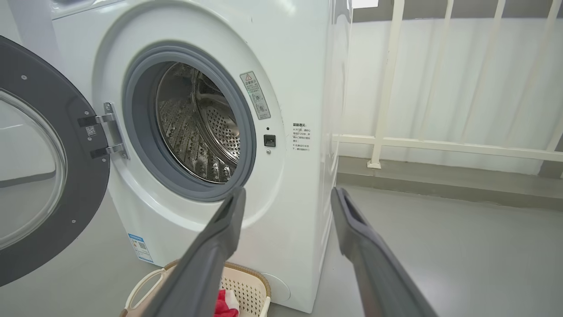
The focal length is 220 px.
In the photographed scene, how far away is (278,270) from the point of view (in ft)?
1.732

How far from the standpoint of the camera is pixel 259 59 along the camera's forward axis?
338mm

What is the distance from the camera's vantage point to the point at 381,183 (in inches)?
46.31

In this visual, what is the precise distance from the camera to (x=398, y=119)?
1233mm

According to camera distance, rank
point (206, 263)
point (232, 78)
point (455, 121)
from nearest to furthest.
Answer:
point (206, 263) → point (232, 78) → point (455, 121)

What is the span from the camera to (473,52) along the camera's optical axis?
39.11 inches

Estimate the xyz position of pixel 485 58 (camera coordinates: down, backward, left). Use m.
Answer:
(-0.557, -0.956, -0.971)

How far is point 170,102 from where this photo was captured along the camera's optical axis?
0.729 m

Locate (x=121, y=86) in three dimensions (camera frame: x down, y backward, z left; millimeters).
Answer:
(-204, -480, 359)

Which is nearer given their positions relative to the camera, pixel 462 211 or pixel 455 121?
pixel 462 211

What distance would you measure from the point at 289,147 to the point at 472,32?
4.107 feet

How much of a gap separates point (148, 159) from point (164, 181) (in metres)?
0.068

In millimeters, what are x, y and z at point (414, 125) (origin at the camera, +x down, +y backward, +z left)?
(-292, -1215, -772)

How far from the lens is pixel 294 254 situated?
19.12 inches

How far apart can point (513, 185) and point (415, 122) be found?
57.3 centimetres

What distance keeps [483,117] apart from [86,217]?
5.478 ft

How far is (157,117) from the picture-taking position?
1.931 ft

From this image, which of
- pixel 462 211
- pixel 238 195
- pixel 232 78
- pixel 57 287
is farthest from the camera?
pixel 462 211

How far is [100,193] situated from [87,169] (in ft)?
0.220

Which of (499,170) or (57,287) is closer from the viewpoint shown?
(57,287)

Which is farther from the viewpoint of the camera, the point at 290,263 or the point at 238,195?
the point at 290,263

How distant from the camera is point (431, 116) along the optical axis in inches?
45.80

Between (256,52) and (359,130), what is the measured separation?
1.117 meters
